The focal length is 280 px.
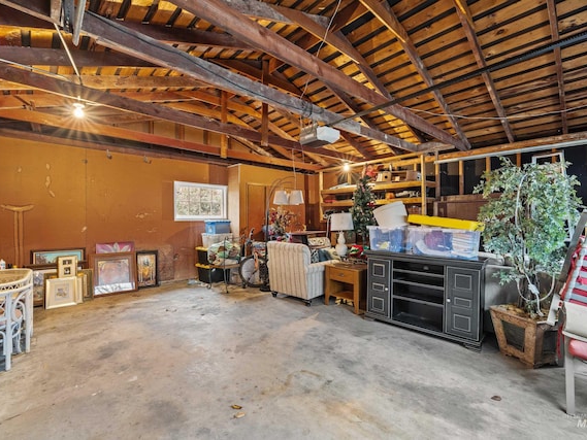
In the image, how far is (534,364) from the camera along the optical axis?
8.84ft

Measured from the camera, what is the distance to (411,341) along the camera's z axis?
3282mm

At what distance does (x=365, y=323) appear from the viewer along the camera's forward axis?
383cm

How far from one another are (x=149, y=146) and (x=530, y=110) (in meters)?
7.17

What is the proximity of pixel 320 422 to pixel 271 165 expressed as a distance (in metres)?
7.00

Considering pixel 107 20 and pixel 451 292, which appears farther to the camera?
pixel 451 292

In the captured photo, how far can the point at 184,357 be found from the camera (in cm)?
287

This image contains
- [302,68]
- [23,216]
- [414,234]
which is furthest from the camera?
[23,216]

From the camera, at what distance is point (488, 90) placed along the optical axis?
13.7ft

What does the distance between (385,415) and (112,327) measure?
3462 millimetres

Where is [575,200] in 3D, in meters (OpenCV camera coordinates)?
(2.66, -0.19, 2.71)

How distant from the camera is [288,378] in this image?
8.13ft

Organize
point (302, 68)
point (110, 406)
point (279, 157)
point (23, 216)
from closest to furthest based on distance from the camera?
point (110, 406)
point (302, 68)
point (23, 216)
point (279, 157)

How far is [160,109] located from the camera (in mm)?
4076

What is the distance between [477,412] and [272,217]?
5.68 m

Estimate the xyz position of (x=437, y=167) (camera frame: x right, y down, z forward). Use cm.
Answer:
(319, -116, 625)

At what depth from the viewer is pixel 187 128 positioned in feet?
21.2

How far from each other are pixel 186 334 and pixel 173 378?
1001 millimetres

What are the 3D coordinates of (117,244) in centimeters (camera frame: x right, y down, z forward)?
(-357, 50, 551)

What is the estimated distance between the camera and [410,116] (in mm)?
4550

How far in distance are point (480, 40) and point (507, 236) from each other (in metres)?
2.47

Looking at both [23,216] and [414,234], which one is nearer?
[414,234]

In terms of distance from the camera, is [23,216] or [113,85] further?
[23,216]
